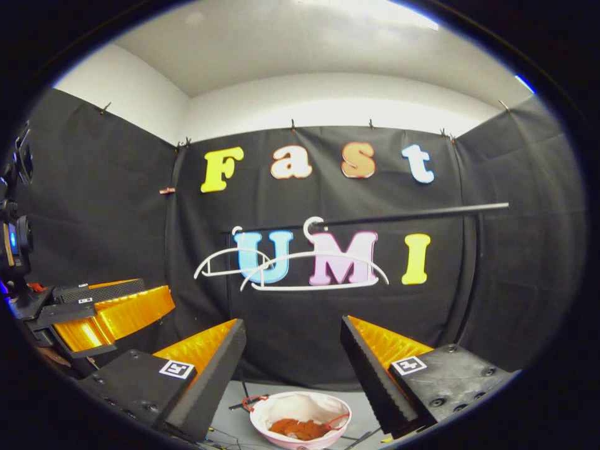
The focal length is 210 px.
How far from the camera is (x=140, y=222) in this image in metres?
0.87

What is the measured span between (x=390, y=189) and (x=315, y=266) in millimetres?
599

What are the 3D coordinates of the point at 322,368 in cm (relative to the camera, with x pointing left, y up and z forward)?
(-14.8, -93.9, 86.9)

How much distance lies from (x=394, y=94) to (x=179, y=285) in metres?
2.54

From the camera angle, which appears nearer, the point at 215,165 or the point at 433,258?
the point at 433,258

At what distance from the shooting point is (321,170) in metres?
1.02

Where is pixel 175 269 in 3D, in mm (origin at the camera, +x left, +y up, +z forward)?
(733, -293, 985)

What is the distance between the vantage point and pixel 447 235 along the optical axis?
869 millimetres

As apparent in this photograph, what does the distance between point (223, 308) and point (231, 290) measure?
0.15 m

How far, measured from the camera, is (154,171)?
94.9 centimetres

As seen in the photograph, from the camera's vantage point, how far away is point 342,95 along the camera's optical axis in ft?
4.71

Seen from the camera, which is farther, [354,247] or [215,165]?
[215,165]

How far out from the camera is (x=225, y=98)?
1569 mm

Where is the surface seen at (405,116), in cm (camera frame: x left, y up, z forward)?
(-94.8, 109.3, 134.3)

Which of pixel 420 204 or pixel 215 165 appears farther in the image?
pixel 215 165

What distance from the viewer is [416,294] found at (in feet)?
2.79

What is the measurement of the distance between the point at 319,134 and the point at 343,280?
0.93 metres

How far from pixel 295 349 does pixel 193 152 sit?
1519mm

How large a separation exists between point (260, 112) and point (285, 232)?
4.236 feet

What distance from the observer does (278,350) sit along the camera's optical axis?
0.92m

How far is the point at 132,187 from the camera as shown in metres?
0.83
